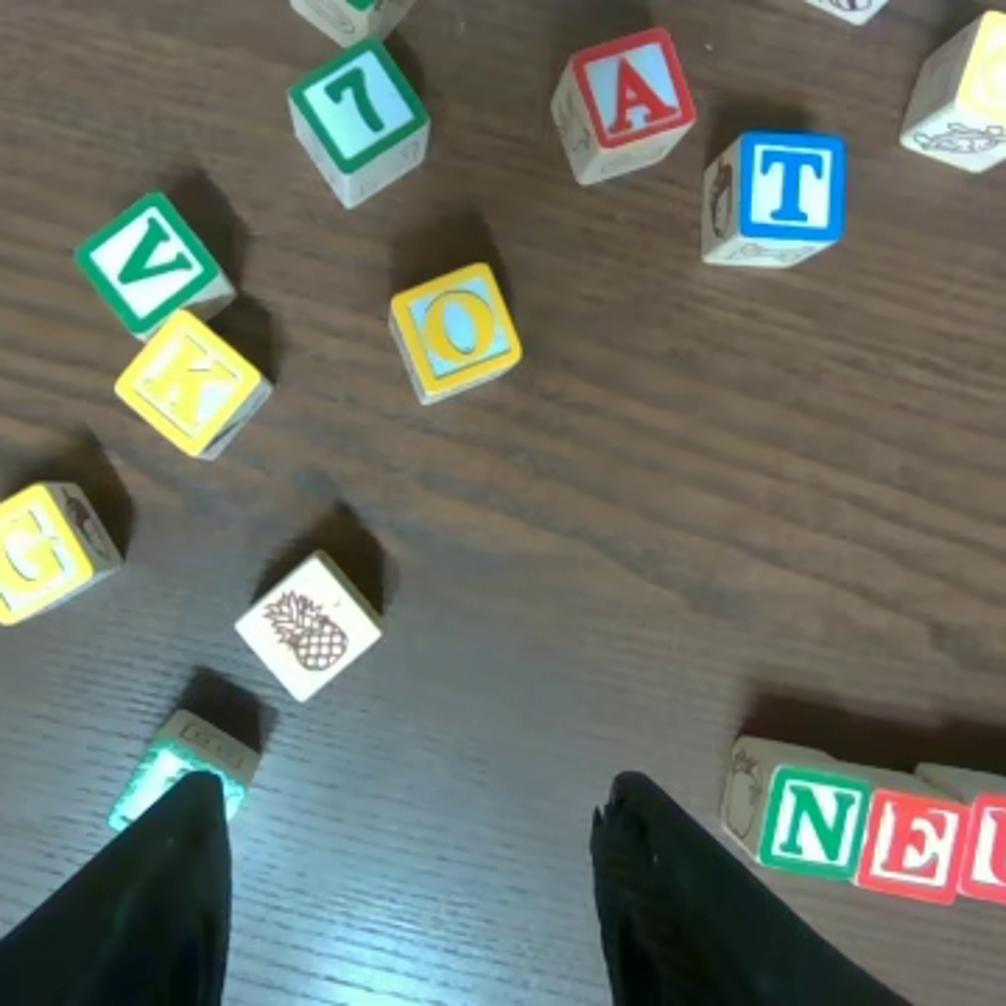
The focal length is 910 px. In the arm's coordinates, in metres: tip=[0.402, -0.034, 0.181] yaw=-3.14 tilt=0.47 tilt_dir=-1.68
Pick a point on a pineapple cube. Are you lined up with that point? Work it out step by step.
Pineapple cube: pixel (311, 621)
Going straight down, the gripper lands at: (370, 633)
Offset right in the image ≈ -0.017 m
Offset up in the image ≈ 0.004 m
Image right, in the arm's axes = (cos(yaw), sin(yaw)) = (cos(-3.14), sin(-3.14)) = (-1.000, -0.002)
Image up, in the arm's axes = (-sin(yaw), cos(yaw)) = (0.002, -1.000)
Move = offset right × image right + offset up × image up = -0.017 × (-1.000, -0.002) + 0.004 × (0.002, -1.000) = (0.017, -0.004) m
Target = tip + move = (0.402, -0.034) + (0.017, -0.004) = (0.419, -0.038) m
Distance to move = √(0.017² + (-0.004)²) = 0.017 m
Lined up (within 0.02 m)? 0.017 < 0.02, so yes
